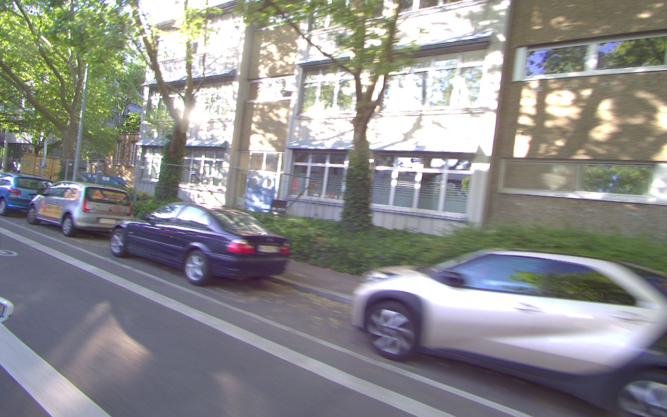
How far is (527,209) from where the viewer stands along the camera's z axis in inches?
454

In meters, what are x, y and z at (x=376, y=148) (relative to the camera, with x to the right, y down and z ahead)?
(1.65, -2.64, 13.49)

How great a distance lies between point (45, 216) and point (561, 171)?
17.4m

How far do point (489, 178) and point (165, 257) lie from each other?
10604 mm

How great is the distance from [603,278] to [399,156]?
10.8 metres

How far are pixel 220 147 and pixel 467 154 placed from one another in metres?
12.9

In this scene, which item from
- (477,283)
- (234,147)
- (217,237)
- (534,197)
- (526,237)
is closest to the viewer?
(477,283)

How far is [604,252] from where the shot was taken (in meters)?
6.20

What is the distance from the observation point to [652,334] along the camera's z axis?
2.96m

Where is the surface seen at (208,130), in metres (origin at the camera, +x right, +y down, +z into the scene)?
(-7.18, -4.74, 19.41)

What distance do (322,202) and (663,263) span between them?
1111 cm

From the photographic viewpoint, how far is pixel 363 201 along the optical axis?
1021cm

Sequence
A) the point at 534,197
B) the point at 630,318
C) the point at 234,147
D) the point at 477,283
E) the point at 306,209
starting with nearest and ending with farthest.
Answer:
the point at 630,318
the point at 477,283
the point at 534,197
the point at 306,209
the point at 234,147

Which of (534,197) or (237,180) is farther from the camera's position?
(237,180)

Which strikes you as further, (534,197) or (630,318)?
(534,197)

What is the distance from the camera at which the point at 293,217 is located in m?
13.8

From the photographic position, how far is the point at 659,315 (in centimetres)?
301

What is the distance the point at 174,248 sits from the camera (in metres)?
6.46

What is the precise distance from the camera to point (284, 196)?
16.3 meters

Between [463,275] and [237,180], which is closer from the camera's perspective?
[463,275]

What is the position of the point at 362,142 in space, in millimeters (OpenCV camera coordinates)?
(817, -2153, 10251)

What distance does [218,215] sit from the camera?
6.46 metres

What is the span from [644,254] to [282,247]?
6.88 m
